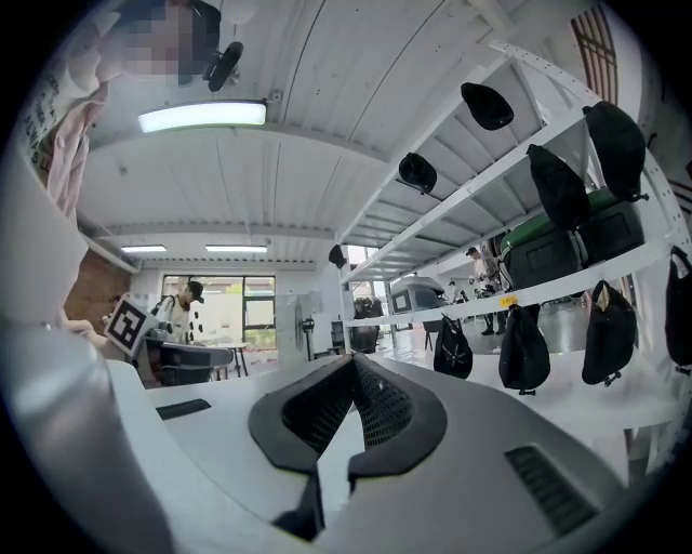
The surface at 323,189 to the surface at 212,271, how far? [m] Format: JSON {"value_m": 3.96}
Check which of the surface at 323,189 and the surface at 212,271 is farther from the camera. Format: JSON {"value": "surface at 212,271"}
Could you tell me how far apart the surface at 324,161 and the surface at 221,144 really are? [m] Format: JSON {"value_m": 1.23}
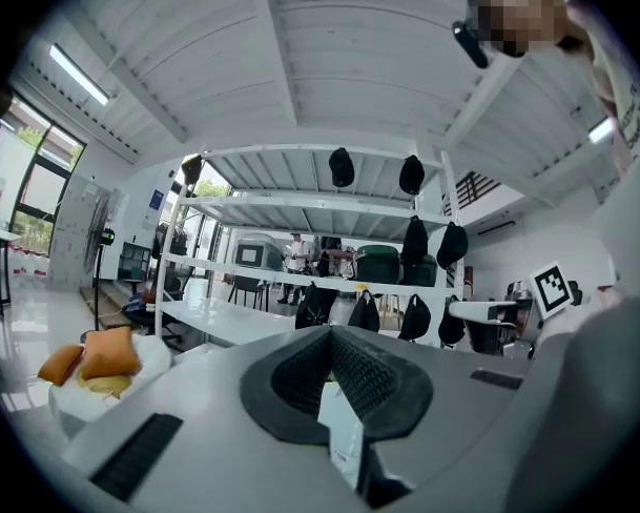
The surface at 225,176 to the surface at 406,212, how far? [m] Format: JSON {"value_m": 1.61}
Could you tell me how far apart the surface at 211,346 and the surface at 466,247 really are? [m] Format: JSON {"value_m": 2.18}
